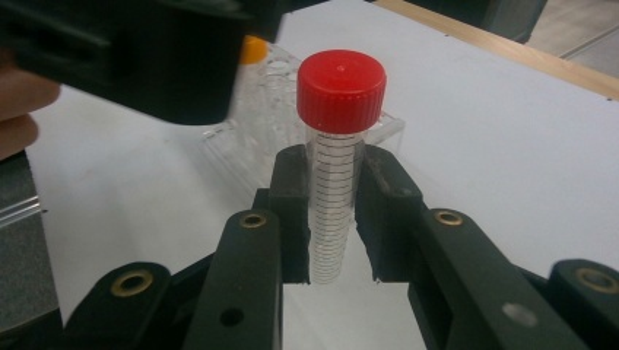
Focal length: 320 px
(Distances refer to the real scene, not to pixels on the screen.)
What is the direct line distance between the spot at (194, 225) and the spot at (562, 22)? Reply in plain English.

The vector from the spot at (194, 225) to the spot at (562, 22) has a length of 280.8 cm.

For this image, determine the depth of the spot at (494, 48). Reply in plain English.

The camera sees the spot at (494, 48) at a depth of 44.7 cm.

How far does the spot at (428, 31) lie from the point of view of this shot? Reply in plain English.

The depth of the spot at (428, 31) is 44.3 cm.

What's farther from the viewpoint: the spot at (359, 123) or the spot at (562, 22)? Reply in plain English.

Of the spot at (359, 123) and the spot at (562, 22), the one farther from the camera is the spot at (562, 22).

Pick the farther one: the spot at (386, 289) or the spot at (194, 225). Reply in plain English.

Of the spot at (386, 289) and the spot at (194, 225), the more remote from the camera is the spot at (194, 225).

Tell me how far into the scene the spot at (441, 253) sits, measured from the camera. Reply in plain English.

The spot at (441, 253) has a depth from the camera of 6.1 cm.

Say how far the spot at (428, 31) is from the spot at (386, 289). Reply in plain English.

The distance separating the spot at (428, 31) and the spot at (386, 289) is roughly 38.8 cm.

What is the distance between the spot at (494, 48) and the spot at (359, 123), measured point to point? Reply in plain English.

The Euclidean distance from the spot at (494, 48) to the spot at (359, 123) measures 48.7 cm.

